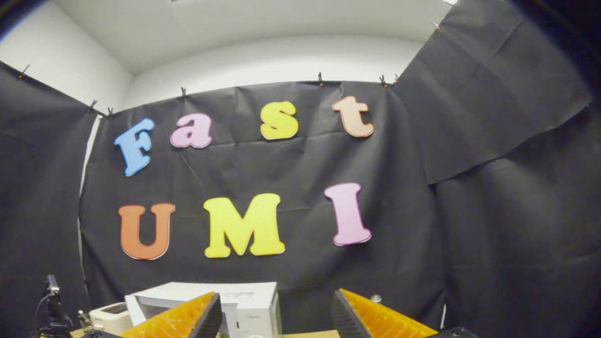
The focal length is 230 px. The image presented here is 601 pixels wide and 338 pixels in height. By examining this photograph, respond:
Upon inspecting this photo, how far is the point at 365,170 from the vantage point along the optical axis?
3.322ft

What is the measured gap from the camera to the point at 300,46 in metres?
1.869

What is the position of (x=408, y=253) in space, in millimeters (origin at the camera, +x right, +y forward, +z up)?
(473, 831, -379)

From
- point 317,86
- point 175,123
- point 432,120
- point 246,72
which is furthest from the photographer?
point 246,72

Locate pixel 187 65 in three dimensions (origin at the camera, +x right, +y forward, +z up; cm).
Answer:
(-96.6, 171.3, 113.4)

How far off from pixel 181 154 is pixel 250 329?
97.0 cm

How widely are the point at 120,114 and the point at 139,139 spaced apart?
0.277 metres

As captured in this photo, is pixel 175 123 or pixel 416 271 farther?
pixel 175 123

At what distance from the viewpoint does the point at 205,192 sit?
985mm

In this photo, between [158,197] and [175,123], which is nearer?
[158,197]

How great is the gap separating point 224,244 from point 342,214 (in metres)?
0.527

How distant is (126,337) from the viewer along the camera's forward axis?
0.052 metres

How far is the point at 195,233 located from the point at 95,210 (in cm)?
57.1

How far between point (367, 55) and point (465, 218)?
1.839 metres

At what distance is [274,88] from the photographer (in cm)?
125.7

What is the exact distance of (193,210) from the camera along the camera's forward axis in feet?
3.081

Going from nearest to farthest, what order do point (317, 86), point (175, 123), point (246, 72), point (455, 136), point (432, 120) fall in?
point (455, 136) → point (432, 120) → point (175, 123) → point (317, 86) → point (246, 72)

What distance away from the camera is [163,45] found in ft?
5.344

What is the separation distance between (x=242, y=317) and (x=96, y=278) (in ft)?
2.866

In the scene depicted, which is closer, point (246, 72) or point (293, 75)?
point (293, 75)

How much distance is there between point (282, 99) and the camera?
4.010 ft

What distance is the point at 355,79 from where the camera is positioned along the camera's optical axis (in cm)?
132.0

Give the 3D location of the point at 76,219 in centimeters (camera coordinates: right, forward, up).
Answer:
(-109.9, 68.8, -22.7)
